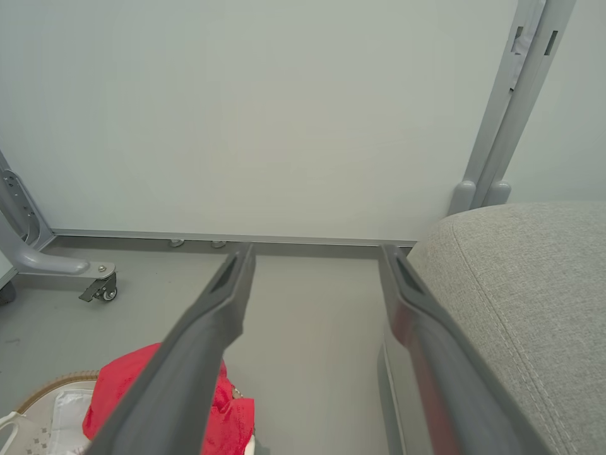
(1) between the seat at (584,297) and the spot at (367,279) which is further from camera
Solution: The spot at (367,279)
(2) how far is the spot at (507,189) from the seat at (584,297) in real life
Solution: 44.0 cm
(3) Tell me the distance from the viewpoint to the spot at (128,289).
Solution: 69.8 cm
